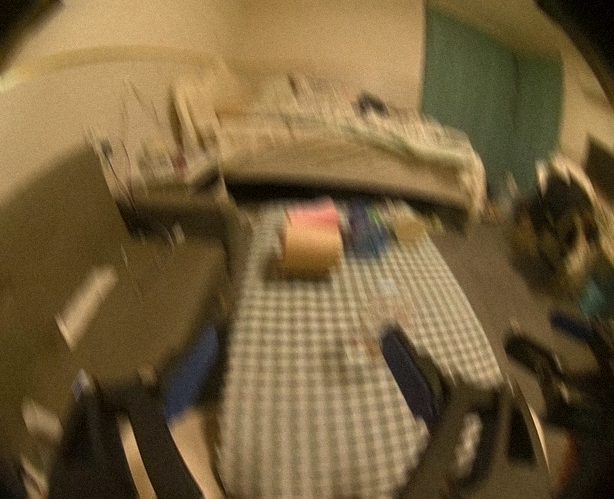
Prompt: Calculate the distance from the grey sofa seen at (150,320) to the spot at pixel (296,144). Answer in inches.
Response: ~47.9 in

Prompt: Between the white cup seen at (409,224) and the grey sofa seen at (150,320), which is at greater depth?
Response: The grey sofa is further away.

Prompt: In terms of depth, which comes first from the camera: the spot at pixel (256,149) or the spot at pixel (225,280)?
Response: That would be the spot at pixel (225,280).

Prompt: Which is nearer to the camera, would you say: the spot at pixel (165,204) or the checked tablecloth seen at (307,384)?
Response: The checked tablecloth seen at (307,384) is the nearer one.

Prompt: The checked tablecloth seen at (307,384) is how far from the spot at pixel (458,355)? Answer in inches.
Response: About 8.9 in apart.

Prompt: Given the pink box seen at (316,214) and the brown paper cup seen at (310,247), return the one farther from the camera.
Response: The pink box.

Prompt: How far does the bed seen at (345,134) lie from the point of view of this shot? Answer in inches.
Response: The bed seen at (345,134) sits about 48.9 in away.

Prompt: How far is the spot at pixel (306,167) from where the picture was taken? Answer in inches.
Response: I'd estimate 53.8 in.

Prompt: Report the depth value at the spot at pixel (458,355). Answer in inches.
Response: Around 10.6 in.

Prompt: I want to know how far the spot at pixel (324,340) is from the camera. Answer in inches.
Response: About 11.8 in.

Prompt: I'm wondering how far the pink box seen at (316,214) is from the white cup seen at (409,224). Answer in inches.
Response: Around 7.6 in, point to point.

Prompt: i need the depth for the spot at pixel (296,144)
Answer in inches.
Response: Maybe 51.1 in.

